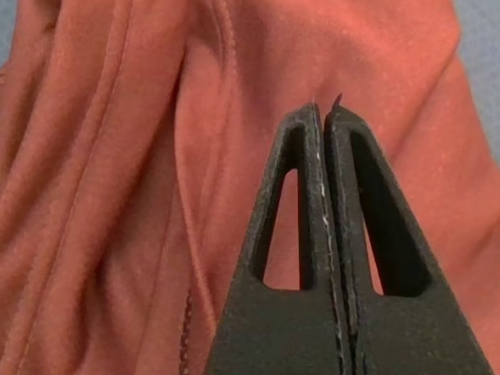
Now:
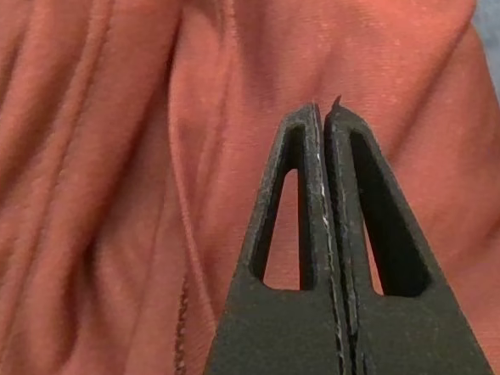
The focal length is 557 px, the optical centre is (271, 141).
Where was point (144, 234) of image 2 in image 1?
[151, 252]
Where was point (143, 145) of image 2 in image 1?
[150, 169]
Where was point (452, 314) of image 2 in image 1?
on the gripper
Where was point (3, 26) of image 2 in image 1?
[22, 58]
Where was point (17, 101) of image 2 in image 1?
[37, 129]
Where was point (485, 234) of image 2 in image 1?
[470, 253]
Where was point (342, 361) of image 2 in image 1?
on the gripper
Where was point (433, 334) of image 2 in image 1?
on the gripper
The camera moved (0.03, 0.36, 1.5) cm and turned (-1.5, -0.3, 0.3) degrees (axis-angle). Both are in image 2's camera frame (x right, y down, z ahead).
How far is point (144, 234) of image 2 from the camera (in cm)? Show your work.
Match in image 1: (151, 252)
Lens distortion: small
Corrected for the turn = (151, 252) rotated by (1.5, 0.3, -0.3) degrees = (155, 237)
Parallax in x = 155 − 144 = 11 px
Pixels from centre = 155 − 271 = -116 px
Depth = (focal length × move right − pixels from centre × move ahead) / parallax = (557 × 0.03 − (-116) × 1.5) / 11 = (16.71 − (-174)) / 11 = 190.71 / 11 = 17.3 cm
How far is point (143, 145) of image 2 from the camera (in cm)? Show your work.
Match in image 1: (150, 169)
Lens distortion: small
Corrected for the turn = (150, 169) rotated by (1.5, 0.3, -0.3) degrees = (153, 155)
Parallax in x = 153 − 143 = 10 px
Pixels from centre = 153 − 271 = -118 px
Depth = (focal length × move right − pixels from centre × move ahead) / parallax = (557 × 0.03 − (-118) × 1.5) / 10 = (16.71 − (-177)) / 10 = 193.71 / 10 = 19.4 cm
